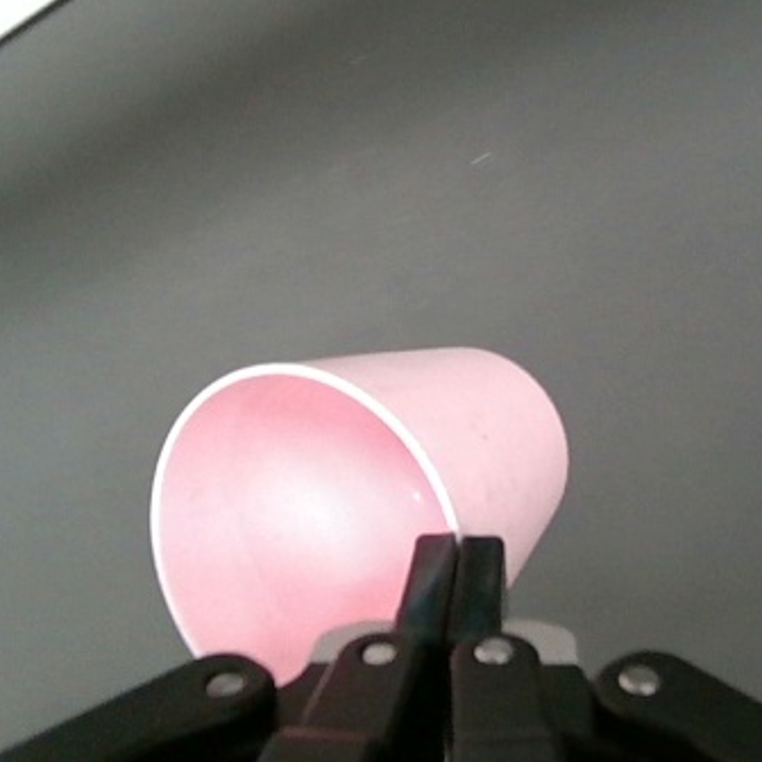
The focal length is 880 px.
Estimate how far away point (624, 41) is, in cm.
54.3
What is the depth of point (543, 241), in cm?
56.7
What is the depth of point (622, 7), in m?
0.541
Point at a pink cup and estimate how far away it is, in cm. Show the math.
Pixel: (302, 475)
Edges: (157, 573), (545, 396)
Apparent span = sqrt((545 - 157)^2 + (573 - 396)^2) = 426 px
True span ≈ 9.8 cm
Depth = focal length * true span / apparent span = 880 * 9.8 / 426 = 20.2 cm
